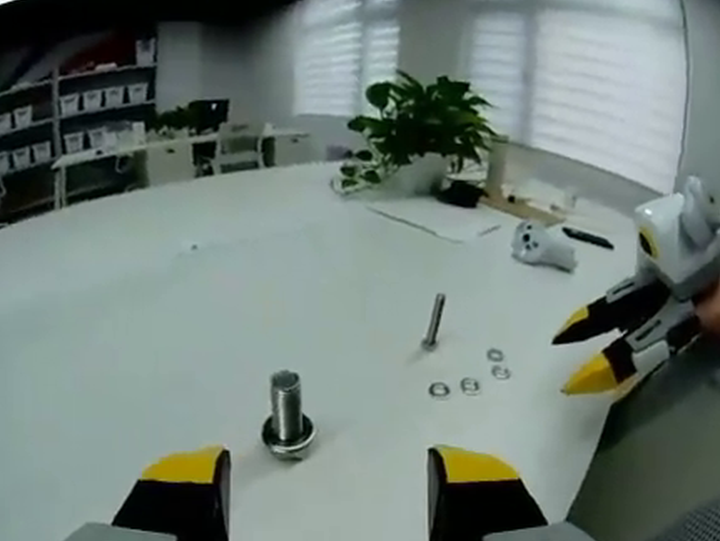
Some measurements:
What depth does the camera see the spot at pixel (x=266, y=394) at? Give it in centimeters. Close to 27.5 cm.
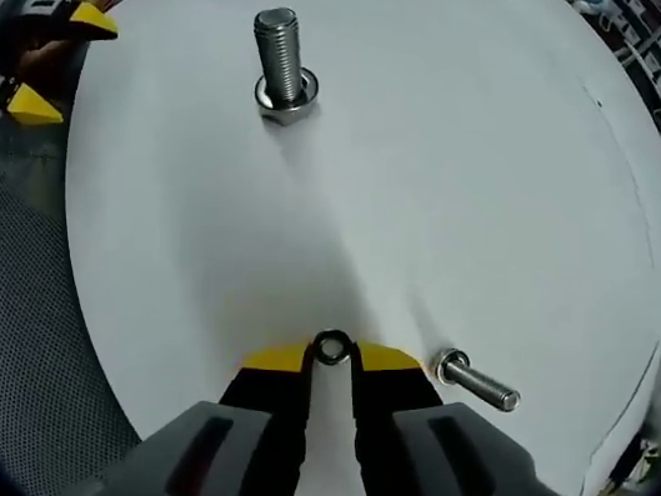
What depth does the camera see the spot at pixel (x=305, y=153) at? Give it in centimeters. Close to 14.0 cm.
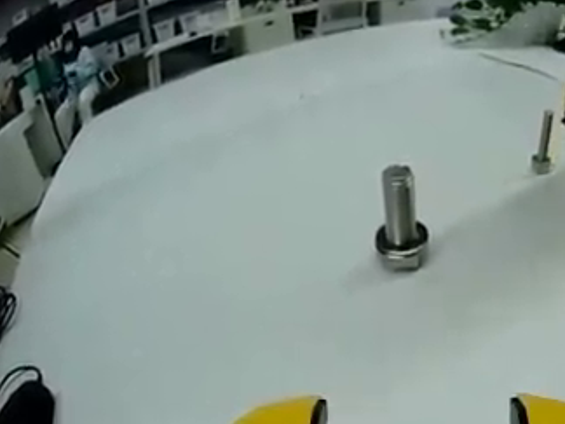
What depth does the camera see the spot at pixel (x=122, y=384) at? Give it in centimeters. Close to 22.1 cm.
